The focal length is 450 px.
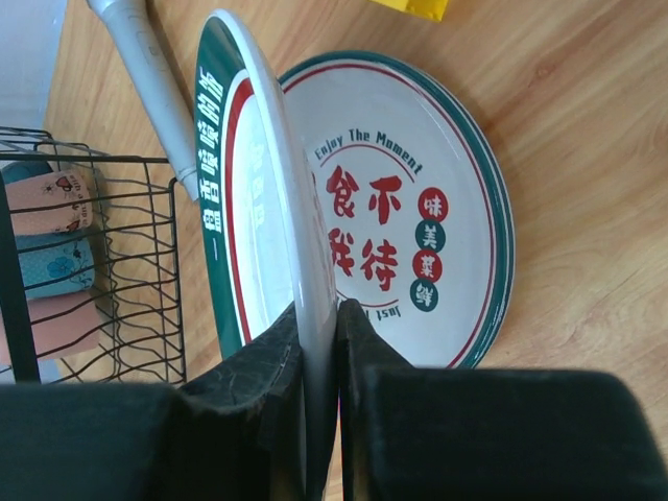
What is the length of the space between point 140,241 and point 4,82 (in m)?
0.312

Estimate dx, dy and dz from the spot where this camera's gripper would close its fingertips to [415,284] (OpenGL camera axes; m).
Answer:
(0.047, -0.001, -0.095)

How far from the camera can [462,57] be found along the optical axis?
0.215 meters

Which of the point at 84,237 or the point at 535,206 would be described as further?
the point at 84,237

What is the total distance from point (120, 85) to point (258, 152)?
0.348 metres

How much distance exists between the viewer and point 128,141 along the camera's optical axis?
1.570 feet

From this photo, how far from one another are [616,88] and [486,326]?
0.367 ft

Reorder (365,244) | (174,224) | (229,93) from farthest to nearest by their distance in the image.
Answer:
(174,224) > (365,244) > (229,93)

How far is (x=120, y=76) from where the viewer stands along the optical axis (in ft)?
1.528

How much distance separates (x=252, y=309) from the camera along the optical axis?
24.7 cm

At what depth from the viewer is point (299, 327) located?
0.106 m

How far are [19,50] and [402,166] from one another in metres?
0.570

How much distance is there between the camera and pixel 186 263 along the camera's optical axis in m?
0.443

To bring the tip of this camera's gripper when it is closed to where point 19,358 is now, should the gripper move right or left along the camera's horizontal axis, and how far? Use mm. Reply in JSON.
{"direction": "left", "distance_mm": 214}

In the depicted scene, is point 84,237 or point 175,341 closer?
point 175,341

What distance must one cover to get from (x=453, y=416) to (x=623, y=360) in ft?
0.658

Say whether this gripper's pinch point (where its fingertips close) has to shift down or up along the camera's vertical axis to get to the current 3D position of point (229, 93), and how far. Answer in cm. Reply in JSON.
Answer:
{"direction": "up", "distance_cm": 8.7}

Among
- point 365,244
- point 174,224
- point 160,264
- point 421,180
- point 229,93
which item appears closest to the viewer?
point 229,93

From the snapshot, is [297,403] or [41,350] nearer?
[297,403]

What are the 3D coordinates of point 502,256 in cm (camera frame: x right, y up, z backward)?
(7.3, -0.2, -19.2)

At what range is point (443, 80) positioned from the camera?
22.4 cm

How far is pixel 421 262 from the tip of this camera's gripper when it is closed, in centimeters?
10.3

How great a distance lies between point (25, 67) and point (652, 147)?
690mm

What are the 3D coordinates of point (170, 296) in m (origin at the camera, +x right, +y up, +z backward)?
(-0.170, -0.048, -0.470)

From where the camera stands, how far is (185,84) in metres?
0.383

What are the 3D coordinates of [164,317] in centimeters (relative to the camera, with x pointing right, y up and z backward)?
(-18.3, -7.3, -48.9)

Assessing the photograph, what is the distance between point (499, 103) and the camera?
0.679ft
